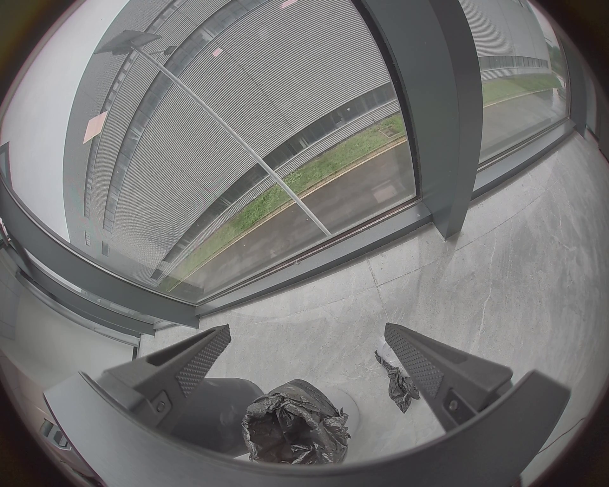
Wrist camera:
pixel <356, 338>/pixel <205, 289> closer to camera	pixel <356, 338>
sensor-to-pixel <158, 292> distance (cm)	75.7
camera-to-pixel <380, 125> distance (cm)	30.7
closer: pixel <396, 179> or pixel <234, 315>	pixel <396, 179>
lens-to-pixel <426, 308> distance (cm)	37.9
